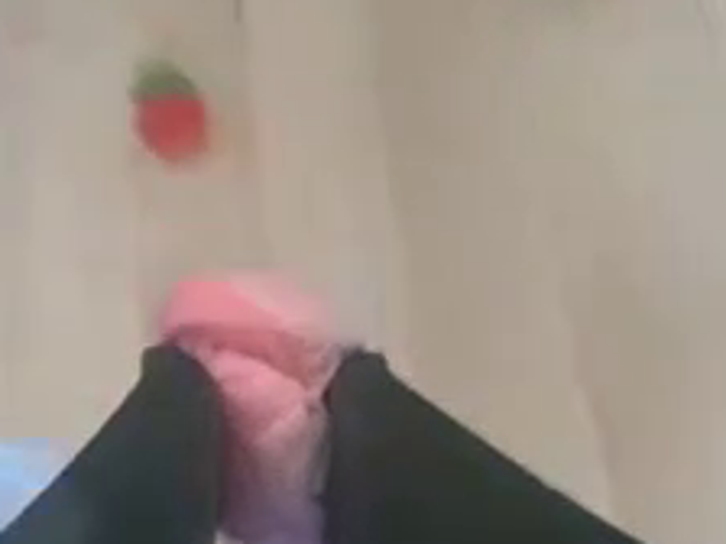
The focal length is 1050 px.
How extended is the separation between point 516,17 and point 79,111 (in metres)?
0.170

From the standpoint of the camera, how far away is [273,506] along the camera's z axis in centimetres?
10.5

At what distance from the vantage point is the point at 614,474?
32.1 cm

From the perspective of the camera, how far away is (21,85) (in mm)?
413

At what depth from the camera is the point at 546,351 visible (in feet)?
1.115

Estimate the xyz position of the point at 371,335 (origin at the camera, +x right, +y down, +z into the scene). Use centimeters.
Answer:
(0.1, 2.0, 34.9)

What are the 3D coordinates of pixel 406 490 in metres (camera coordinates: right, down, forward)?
(0.003, 0.016, 0.079)

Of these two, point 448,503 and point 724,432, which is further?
point 724,432

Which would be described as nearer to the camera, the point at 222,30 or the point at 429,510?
the point at 429,510

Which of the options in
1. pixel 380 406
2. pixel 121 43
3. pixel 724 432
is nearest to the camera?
pixel 380 406

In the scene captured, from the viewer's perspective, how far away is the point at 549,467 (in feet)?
1.061

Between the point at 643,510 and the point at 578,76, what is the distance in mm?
151

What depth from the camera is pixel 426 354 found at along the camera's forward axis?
34.4cm

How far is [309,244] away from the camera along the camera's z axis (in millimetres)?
366

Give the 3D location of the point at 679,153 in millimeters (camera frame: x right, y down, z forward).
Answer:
(101, -39, 364)

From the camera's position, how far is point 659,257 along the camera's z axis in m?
0.349

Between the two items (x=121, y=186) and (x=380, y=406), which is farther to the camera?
(x=121, y=186)

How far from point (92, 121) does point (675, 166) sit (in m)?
0.211

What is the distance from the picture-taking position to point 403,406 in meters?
0.093

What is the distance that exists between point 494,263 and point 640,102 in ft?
0.253

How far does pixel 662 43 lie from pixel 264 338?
0.307 m

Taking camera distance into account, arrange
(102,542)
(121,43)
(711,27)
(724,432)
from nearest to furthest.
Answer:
(102,542) → (724,432) → (711,27) → (121,43)

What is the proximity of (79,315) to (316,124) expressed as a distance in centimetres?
11.1
